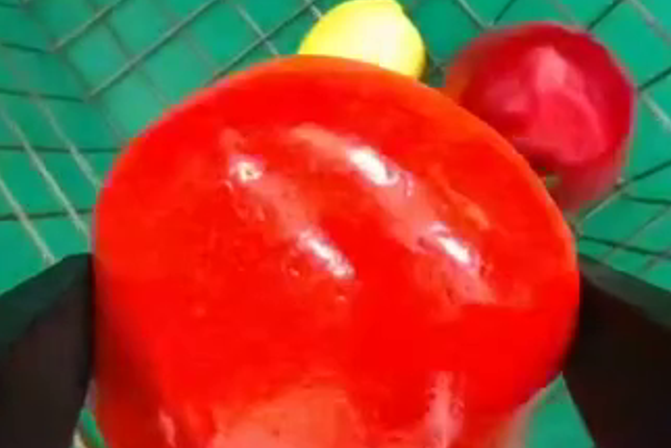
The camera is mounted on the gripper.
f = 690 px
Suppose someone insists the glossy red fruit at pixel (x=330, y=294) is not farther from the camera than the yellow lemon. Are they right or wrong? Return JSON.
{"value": "right"}
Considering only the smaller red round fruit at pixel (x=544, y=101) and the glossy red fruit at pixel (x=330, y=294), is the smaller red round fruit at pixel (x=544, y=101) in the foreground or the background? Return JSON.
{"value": "the background"}
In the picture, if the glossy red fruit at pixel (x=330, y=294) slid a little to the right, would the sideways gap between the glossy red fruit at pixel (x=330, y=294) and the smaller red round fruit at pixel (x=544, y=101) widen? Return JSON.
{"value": "no"}
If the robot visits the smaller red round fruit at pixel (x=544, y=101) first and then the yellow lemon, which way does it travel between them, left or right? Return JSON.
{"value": "left"}
